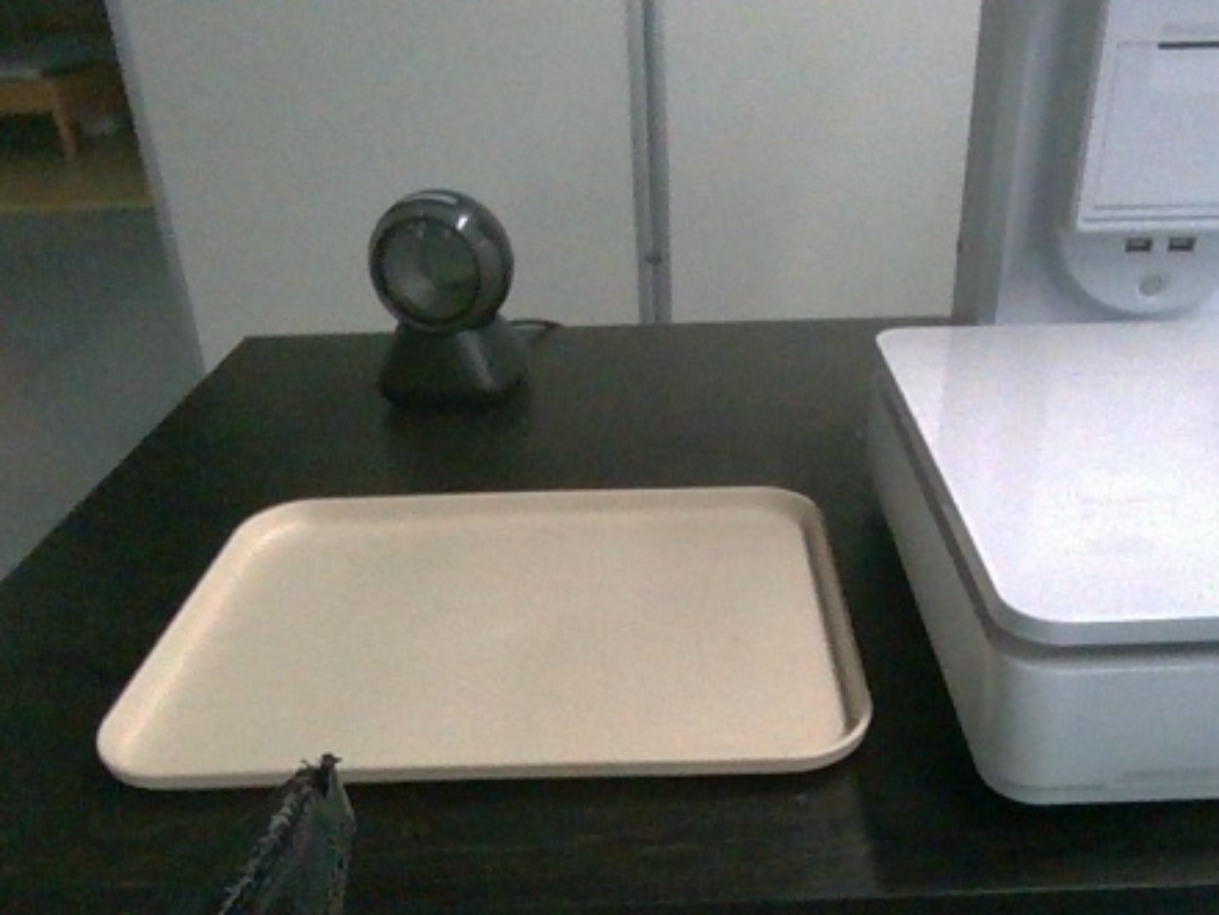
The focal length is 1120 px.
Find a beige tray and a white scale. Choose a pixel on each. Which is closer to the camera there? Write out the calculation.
Beige tray: at (559, 631), depth: about 50.8 cm
White scale: at (1101, 653), depth: about 36.0 cm
Comparison: 36.0 < 50.8
Answer: white scale
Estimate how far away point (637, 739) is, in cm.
43.9
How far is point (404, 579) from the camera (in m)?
0.554
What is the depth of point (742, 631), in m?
0.501
